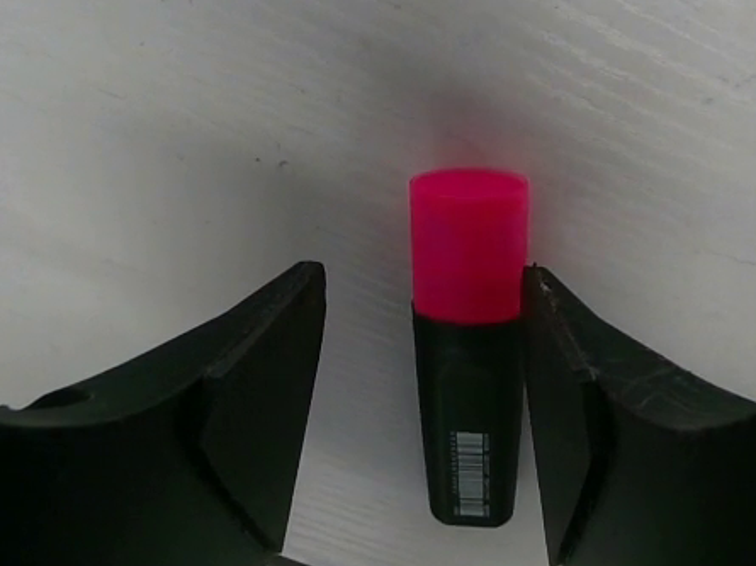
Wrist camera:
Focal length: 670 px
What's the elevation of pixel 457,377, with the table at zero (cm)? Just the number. 1.6
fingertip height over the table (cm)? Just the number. 1.5
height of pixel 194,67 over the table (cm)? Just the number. 0.0
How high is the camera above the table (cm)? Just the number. 14.3
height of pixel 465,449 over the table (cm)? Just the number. 1.5
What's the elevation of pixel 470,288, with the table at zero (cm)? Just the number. 1.7
